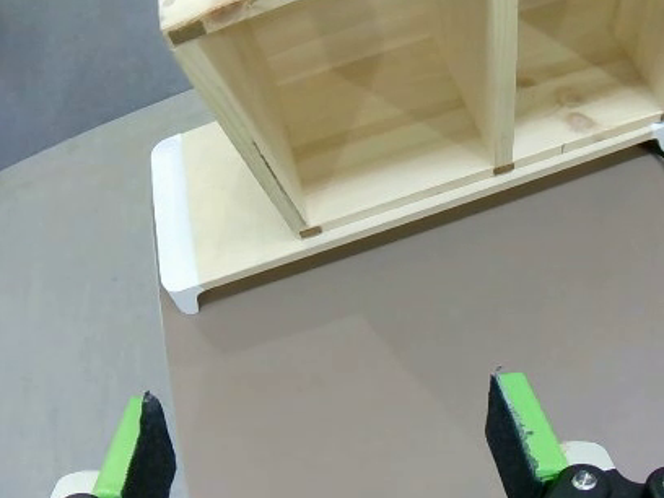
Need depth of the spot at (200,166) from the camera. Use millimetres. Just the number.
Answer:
623
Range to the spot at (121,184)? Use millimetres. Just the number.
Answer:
1325
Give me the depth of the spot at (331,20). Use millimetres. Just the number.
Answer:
558
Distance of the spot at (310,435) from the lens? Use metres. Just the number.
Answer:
0.536
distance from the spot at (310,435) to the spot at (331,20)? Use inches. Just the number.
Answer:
15.9
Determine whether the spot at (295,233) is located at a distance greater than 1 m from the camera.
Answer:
no
